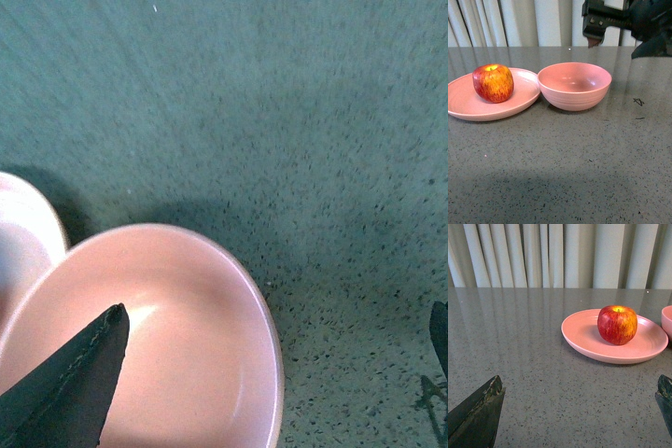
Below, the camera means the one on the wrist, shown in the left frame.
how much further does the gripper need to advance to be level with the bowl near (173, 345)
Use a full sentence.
The remaining forward travel before the fingers are even with the bowl near (173, 345) is 72 mm.

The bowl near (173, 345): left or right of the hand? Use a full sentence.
Horizontally, the bowl near (173, 345) is offset from the gripper to the left.

